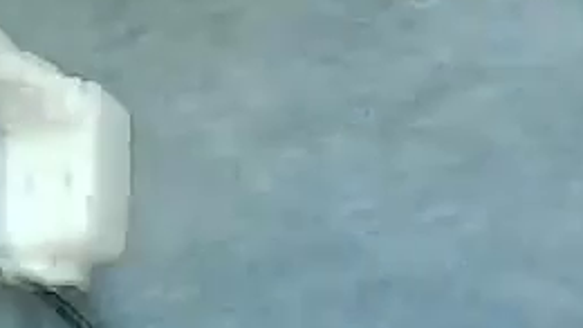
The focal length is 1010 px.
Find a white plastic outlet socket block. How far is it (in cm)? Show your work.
Position in the image: (45, 147)
Opposite edges: (35, 58), (58, 284)
Apparent span = sqrt((58 - 35)**2 + (284 - 58)**2) = 227 px
Physical span ~ 6.4 cm
Depth = focal length * physical span / apparent span = 1010 * 6.4 / 227 = 28.5 cm
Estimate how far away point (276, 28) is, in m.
0.284
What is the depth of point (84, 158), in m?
0.277
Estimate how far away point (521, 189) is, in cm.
24.8
